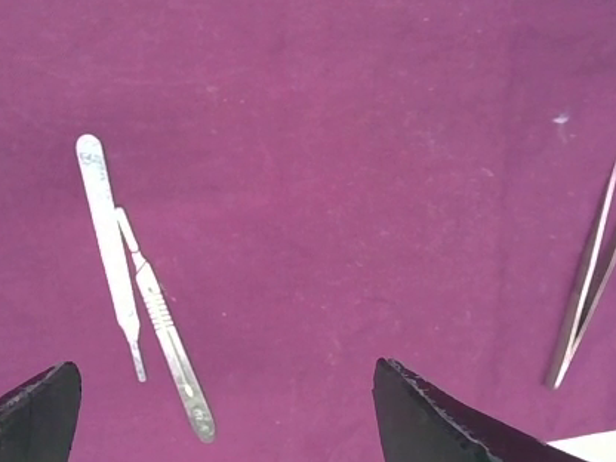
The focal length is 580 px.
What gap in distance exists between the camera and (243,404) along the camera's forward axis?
30.1cm

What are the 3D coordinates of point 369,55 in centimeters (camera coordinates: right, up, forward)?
(2.7, 7.9, 26.9)

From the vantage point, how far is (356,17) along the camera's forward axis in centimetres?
26.3

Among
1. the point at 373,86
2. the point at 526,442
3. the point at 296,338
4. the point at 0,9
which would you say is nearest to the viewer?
the point at 526,442

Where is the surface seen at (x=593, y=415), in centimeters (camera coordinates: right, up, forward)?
(17.1, -11.1, 35.2)

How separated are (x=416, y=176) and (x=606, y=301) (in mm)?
137

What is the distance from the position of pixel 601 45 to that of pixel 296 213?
0.543 feet

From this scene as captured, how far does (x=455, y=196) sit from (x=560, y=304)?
0.301 ft

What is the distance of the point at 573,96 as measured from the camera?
0.295 metres

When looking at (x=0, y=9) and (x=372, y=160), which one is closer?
(x=0, y=9)

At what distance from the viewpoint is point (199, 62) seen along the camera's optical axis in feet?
0.833

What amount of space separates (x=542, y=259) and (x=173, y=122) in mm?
203

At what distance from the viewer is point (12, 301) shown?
0.262 meters

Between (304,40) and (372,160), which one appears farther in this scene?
(372,160)

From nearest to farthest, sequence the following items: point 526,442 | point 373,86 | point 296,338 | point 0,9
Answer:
point 526,442, point 0,9, point 373,86, point 296,338

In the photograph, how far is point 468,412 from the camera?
0.105 m

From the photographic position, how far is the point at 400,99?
0.277m

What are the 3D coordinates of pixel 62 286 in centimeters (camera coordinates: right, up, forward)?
(-11.7, -2.6, 26.5)

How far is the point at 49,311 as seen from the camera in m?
0.267

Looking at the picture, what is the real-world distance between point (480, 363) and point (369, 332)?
7.0 cm

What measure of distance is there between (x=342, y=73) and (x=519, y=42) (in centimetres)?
8.5

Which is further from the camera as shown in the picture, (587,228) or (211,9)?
(587,228)

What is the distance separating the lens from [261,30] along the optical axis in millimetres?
256
